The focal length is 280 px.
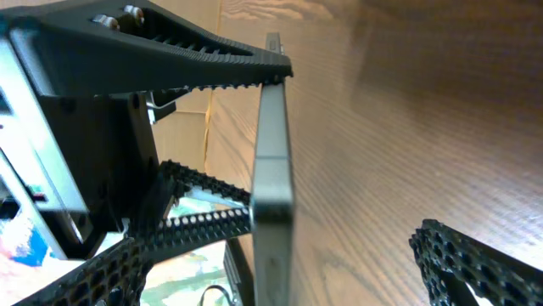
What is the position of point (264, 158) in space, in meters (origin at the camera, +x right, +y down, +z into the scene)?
(-0.001, 0.001, 0.061)

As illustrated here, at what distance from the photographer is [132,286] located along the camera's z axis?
0.086m

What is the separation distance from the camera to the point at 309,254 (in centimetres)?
28.2

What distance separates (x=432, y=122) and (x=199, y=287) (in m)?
1.145

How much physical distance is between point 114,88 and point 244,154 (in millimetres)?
406

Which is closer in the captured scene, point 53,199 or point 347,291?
point 53,199

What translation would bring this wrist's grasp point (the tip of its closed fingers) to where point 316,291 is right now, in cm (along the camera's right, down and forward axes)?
(4.7, 10.3, 17.6)

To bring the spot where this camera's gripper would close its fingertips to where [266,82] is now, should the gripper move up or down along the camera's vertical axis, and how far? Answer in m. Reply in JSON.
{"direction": "up", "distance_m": 0.058}

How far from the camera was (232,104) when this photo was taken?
1.822 ft

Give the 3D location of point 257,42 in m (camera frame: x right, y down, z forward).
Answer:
(-0.018, -0.168, 0.425)

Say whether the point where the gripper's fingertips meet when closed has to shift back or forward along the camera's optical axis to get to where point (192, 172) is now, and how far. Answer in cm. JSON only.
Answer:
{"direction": "forward", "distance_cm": 6.9}

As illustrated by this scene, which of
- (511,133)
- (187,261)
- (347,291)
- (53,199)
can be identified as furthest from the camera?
(187,261)

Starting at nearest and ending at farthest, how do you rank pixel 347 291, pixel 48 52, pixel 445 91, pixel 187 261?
pixel 48 52
pixel 445 91
pixel 347 291
pixel 187 261

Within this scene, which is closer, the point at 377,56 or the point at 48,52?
the point at 48,52

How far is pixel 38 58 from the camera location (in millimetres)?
68

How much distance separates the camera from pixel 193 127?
78.5cm

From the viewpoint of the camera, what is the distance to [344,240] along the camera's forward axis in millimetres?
230

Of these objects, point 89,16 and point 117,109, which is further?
point 117,109

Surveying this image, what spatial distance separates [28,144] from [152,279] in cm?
108.3

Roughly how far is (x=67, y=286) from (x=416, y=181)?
0.172 meters

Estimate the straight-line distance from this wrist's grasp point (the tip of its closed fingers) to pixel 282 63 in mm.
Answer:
66

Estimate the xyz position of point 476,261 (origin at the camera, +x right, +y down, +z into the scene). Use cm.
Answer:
(5.4, 2.9, 7.1)

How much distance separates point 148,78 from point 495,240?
16.2 centimetres

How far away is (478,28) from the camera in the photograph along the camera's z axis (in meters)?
0.135

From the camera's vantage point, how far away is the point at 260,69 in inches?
3.62

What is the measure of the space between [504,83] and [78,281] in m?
0.176

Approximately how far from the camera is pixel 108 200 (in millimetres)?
119
